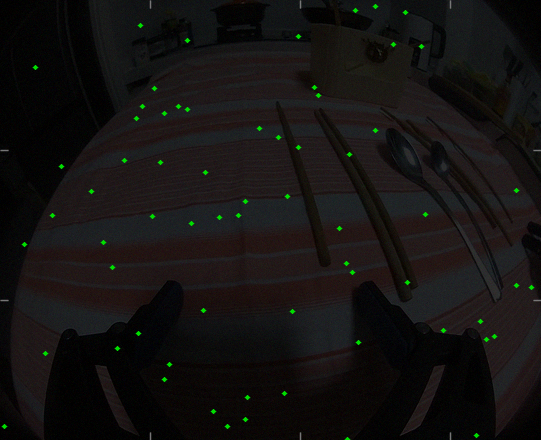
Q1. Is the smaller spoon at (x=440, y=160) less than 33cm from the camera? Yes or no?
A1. yes

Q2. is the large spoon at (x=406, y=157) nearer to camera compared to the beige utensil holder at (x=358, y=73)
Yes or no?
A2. yes

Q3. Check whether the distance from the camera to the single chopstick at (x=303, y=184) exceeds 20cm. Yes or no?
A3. no

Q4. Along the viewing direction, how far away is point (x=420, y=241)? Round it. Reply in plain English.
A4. I'd say 12cm.

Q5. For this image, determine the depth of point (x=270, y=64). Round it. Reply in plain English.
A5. It's 41cm away.

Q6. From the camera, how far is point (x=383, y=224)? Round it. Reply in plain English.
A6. Depth: 13cm.

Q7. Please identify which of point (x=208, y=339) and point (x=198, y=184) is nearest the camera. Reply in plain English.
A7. Point (x=208, y=339) is closer to the camera.

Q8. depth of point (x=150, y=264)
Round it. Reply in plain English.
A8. 12cm from the camera.

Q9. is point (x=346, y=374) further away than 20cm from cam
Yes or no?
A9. no

